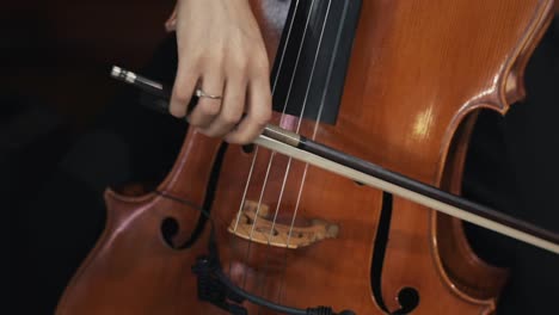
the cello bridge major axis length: 8.5 centimeters
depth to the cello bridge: 65.2 centimeters
